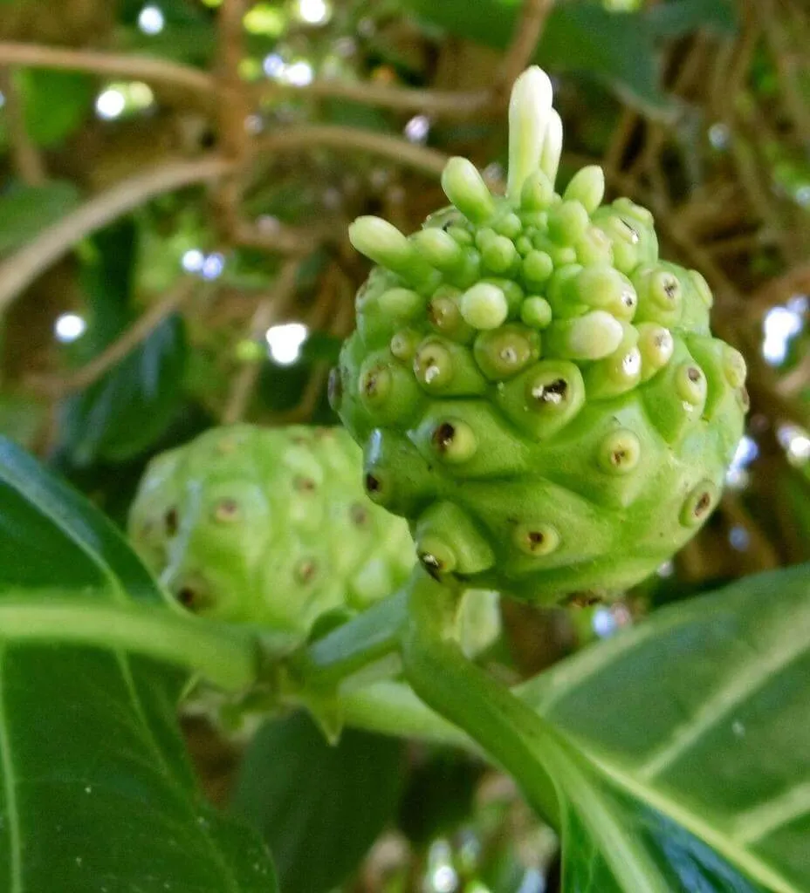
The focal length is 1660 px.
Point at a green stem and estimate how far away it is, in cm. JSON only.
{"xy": [477, 698], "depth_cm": 15.9}
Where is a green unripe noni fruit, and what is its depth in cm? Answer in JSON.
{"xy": [540, 378], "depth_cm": 14.8}
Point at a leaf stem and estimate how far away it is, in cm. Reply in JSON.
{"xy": [353, 644], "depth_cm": 17.0}
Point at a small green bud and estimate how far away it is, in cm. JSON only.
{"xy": [389, 249], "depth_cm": 15.4}
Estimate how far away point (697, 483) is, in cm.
15.5
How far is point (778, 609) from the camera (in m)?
0.184
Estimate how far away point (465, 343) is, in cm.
15.2
